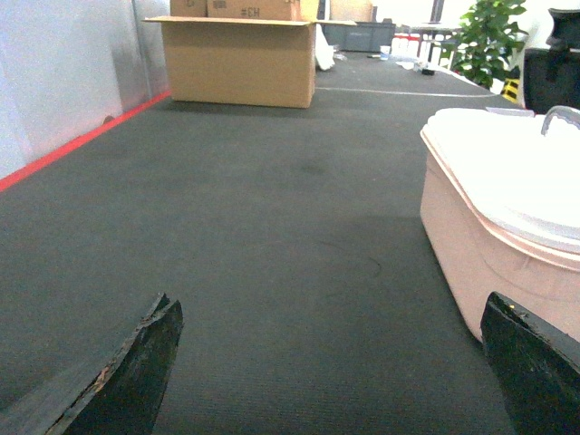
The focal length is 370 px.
Does pixel (378, 214) or pixel (162, 366) sit farther from the camera? Answer in a sentence.
Answer:
Seen from the camera, of pixel (378, 214) and pixel (162, 366) the further one is pixel (378, 214).
From the camera's point of view, how much farther is pixel (371, 185) than pixel (463, 151)? Answer in a sentence.
Answer:
The extra depth of pixel (371, 185) over pixel (463, 151) is 0.317 metres.
What's the camera depth reading for pixel (420, 314)? Answer in a sentence.
Answer:
The z-distance from the camera to pixel (420, 314) is 0.398 metres.
What's the distance to pixel (458, 135) from the camera position? Answer in a sentence.
Answer:
Pixel (458, 135) sits 0.411 metres from the camera.
dist pixel (420, 314) to pixel (463, 151)? Answer in a sentence.
Answer:
The segment joining pixel (420, 314) and pixel (463, 151) has a length of 0.179 metres.
